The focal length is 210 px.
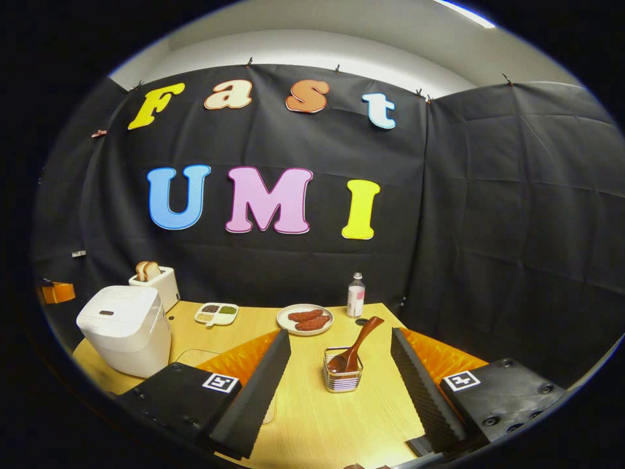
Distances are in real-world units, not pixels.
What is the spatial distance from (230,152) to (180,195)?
0.30m

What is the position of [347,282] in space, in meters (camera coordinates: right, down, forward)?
(0.162, 0.258, 0.958)

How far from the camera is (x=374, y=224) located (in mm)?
972

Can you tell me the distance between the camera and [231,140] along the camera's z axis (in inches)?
31.11

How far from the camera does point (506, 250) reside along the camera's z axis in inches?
22.38

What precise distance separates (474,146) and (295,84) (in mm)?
1005

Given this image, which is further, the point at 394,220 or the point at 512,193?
the point at 394,220

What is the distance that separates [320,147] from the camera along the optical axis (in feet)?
2.92

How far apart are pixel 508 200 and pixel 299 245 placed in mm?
961

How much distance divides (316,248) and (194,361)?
2.313 ft

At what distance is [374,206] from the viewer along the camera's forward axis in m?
0.97

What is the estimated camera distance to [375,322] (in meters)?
0.40

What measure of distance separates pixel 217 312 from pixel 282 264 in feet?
1.20

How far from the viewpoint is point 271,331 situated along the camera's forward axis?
0.62 metres

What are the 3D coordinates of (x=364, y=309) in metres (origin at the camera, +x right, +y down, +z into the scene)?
(0.204, 0.346, 0.782)

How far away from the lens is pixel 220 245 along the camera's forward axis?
2.753 ft

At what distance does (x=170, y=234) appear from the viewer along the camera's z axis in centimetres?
78.4

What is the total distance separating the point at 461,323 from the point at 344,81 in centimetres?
159.5

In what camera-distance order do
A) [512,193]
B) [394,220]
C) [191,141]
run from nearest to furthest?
1. [512,193]
2. [191,141]
3. [394,220]

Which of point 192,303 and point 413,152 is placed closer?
point 192,303

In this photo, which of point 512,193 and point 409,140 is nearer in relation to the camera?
point 512,193

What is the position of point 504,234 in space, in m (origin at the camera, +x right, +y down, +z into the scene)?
(0.786, -0.005, 0.587)

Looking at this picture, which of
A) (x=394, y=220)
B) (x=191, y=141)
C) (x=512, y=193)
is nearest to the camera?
(x=512, y=193)
